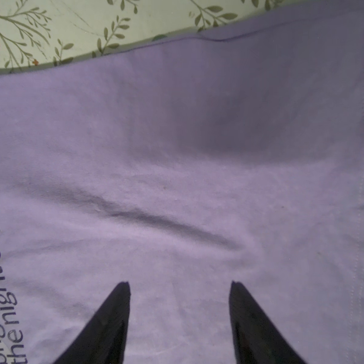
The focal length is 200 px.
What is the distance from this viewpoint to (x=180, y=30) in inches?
5.32

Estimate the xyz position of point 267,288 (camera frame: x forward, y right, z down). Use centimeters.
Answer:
(17.0, 7.0, 8.2)

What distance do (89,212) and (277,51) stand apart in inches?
6.87

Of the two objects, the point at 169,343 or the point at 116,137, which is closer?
the point at 116,137

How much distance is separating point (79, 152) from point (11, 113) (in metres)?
0.056

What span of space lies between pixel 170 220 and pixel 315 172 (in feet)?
0.373

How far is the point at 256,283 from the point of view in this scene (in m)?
0.170

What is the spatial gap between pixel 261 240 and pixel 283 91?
105 mm

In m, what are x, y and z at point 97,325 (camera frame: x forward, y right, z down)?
(0.068, -0.028, 0.044)

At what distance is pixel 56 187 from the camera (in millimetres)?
158

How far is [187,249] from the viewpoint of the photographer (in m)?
0.165

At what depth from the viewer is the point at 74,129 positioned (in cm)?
15.0

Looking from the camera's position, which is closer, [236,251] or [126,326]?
[126,326]

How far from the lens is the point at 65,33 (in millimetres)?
138

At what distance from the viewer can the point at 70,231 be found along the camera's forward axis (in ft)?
0.541

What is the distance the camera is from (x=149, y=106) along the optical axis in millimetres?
145

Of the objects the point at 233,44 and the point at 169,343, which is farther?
the point at 169,343
